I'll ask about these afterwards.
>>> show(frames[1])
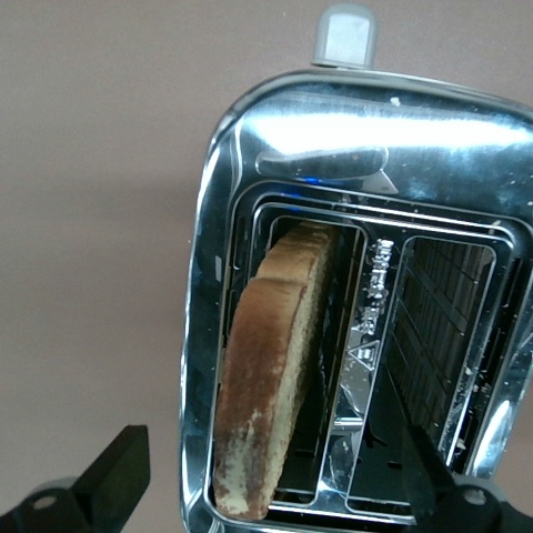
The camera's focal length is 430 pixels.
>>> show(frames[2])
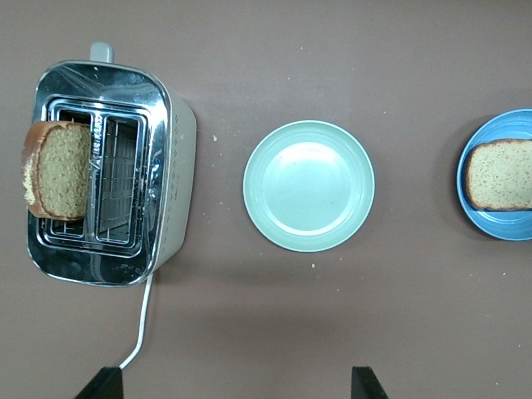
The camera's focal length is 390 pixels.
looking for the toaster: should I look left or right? left
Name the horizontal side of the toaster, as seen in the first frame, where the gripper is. left
